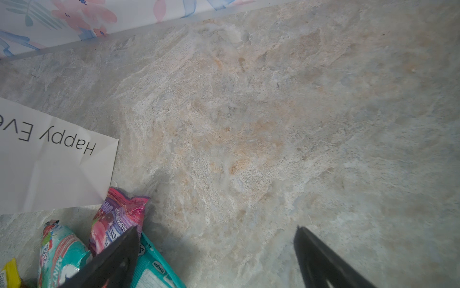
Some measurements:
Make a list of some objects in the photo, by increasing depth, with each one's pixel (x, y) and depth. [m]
1. pink snack packet: [118, 212], 0.218 m
2. teal snack packet: [62, 255], 0.221 m

